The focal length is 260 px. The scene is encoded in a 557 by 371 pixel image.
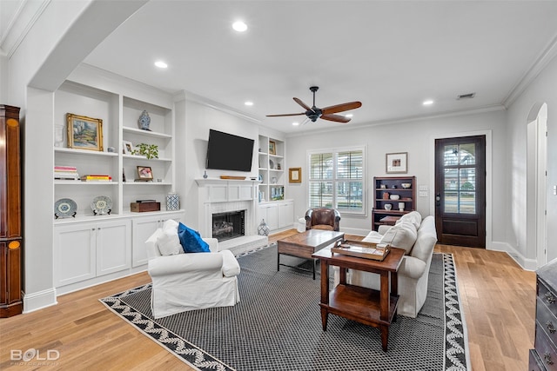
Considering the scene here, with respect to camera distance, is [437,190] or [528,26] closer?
[528,26]

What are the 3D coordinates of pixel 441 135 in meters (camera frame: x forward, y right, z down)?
(5.55, 3.49, -1.06)

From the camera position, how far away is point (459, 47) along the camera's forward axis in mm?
2857

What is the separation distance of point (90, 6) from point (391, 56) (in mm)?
2931

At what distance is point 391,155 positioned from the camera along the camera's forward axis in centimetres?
611

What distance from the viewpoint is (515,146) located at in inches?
175

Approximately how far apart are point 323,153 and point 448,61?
13.2 ft

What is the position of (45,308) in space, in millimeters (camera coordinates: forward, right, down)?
(2707, -2430, 1281)

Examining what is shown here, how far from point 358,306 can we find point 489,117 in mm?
5129

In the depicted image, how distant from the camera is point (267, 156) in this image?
6930mm

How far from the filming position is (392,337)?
2170mm

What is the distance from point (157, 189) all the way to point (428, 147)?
5587 mm

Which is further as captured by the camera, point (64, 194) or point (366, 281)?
point (64, 194)

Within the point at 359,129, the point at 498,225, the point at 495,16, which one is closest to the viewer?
the point at 495,16

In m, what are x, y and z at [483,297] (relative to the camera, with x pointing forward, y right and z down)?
(2.96, 2.34, 1.28)

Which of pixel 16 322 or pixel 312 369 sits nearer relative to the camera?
pixel 312 369

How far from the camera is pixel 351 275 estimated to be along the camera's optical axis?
2809 mm

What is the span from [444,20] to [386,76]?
123 cm

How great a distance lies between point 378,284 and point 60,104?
4.46 meters

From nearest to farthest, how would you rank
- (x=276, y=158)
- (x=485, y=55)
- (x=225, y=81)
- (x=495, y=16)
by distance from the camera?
(x=495, y=16) → (x=485, y=55) → (x=225, y=81) → (x=276, y=158)

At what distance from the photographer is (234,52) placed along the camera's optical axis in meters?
3.00

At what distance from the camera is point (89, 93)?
365cm

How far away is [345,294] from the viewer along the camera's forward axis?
2402 millimetres
